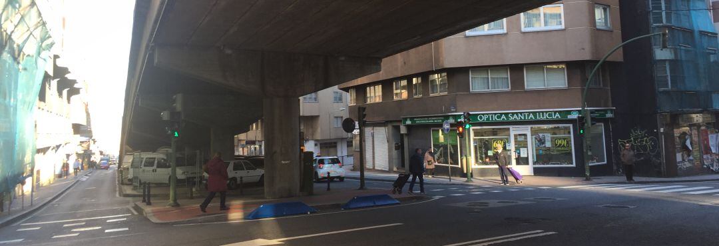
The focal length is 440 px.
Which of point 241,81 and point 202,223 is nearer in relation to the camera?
point 202,223

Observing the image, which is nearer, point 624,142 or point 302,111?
point 624,142

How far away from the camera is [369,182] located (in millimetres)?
24266

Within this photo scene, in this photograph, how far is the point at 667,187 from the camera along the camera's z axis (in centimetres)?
1755

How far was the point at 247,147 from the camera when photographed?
65125 millimetres

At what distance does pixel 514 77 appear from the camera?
82.5 feet

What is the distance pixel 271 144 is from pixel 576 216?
31.6 ft

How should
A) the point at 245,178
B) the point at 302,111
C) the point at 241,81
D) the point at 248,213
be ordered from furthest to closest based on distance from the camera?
1. the point at 302,111
2. the point at 245,178
3. the point at 241,81
4. the point at 248,213

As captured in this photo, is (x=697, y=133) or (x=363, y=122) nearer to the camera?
(x=363, y=122)

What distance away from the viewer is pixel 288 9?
35.0 feet

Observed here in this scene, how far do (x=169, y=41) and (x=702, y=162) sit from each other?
99.9ft

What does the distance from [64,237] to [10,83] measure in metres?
11.3

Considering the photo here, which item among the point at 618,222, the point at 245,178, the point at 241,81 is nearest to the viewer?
the point at 618,222

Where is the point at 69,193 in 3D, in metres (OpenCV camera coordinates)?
(-18.09, 4.36, 27.61)

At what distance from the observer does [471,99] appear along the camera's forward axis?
25469 millimetres

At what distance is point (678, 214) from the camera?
10.1 meters

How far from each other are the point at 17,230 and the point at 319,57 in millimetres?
10316

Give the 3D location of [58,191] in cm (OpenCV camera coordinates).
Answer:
(-1783, 407, 2625)

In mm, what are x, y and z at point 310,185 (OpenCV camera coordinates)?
(-1807, 2311, 16344)

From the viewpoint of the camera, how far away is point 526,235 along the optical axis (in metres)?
7.96

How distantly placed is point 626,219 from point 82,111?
7399 centimetres

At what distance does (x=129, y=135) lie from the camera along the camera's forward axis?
43531mm

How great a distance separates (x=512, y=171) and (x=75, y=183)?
35.2 m
